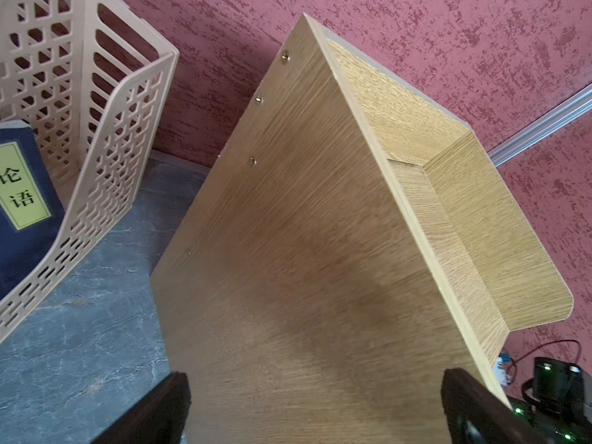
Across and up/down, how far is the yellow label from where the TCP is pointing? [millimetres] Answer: 282 mm left and 32 mm up
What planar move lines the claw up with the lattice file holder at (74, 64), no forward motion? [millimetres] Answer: 244 mm left and 108 mm up
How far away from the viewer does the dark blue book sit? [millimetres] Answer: 256 mm
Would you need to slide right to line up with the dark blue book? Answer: no
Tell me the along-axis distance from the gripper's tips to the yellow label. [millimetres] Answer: 176 mm
